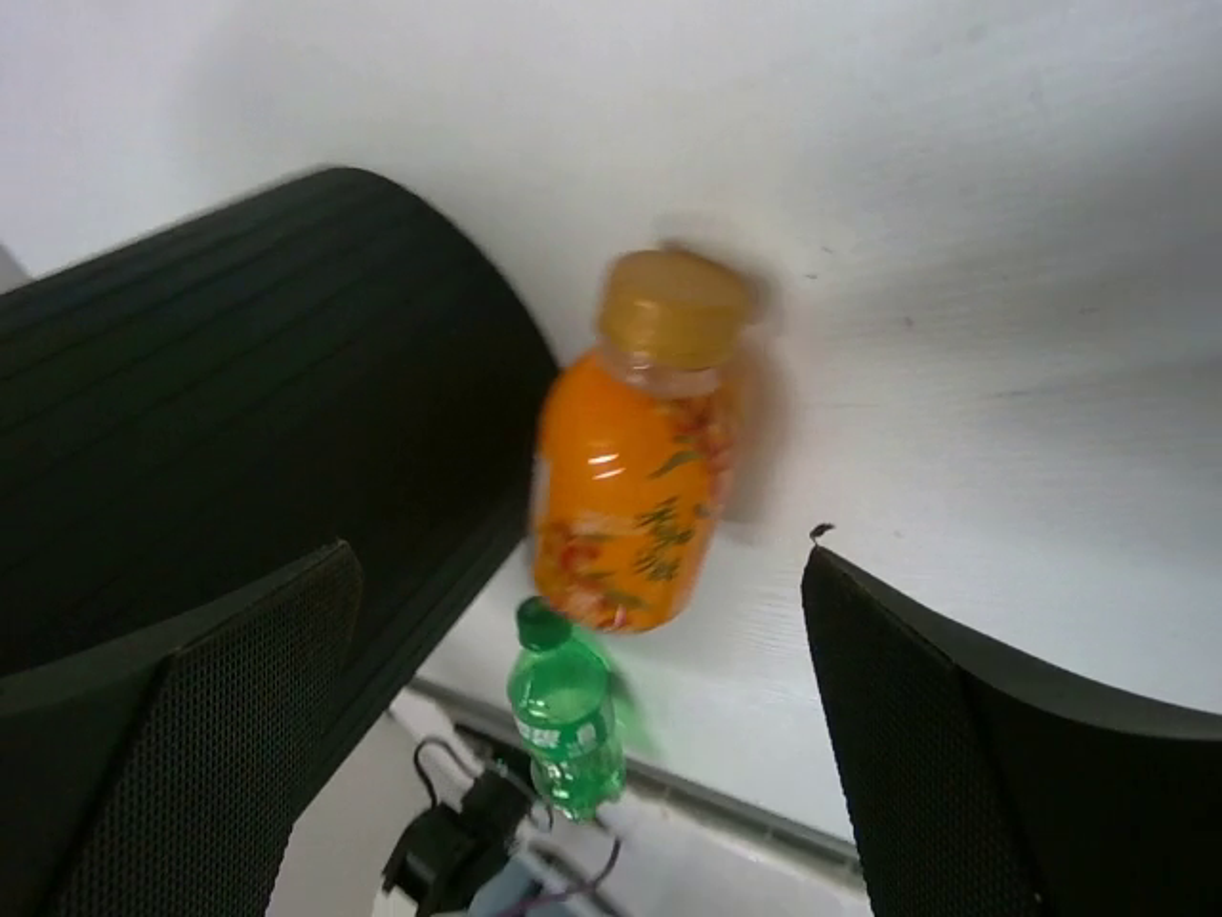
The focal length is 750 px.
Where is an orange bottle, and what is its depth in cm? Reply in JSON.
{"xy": [638, 425], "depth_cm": 20.9}
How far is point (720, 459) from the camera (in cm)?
22.0
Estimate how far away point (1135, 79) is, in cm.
13.4
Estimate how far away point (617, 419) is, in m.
0.211
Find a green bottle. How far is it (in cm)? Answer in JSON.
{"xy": [558, 679], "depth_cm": 44.4}
